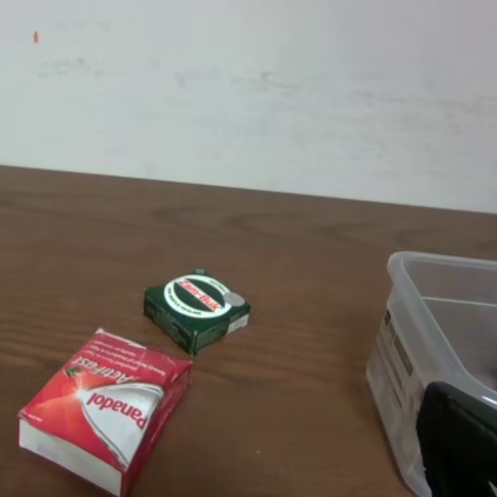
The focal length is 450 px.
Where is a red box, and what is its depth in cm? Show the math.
Position in the image: (98, 413)
Opposite edges: (67, 468), (132, 342)
Apparent span = √((132 - 67)² + (468 - 342)²) = 142 px
True span ≈ 8.2 cm
Distance = focal length × true span / apparent span = 450 × 8.2 / 142 = 26.0 cm
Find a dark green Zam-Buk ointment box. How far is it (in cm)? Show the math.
Position in the image: (196, 309)
Opposite edges: (168, 282), (225, 334)
Apparent span = √((225 - 168)² + (334 - 282)²) = 77 px
True span ≈ 6.2 cm
Distance = focal length × true span / apparent span = 450 × 6.2 / 77 = 36.2 cm
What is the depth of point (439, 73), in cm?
53.7
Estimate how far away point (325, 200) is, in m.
0.61
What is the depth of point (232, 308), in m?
0.36
